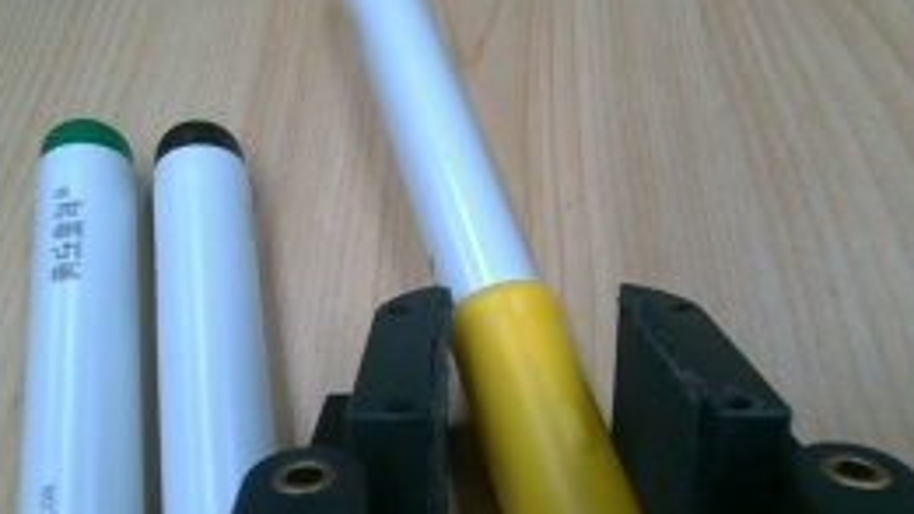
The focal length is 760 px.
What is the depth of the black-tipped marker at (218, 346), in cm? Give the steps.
Actual size ≈ 1.4 cm
Opposite edges: (159, 348), (264, 345)
Apparent size = √((264 − 159)² + (348 − 345)²) = 105 px
Depth = focal length × actual size ÷ apparent size = 760 × 1.4 ÷ 105 = 10.1 cm
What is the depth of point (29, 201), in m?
0.134
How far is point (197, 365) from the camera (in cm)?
10.1
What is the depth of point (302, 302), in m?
0.123
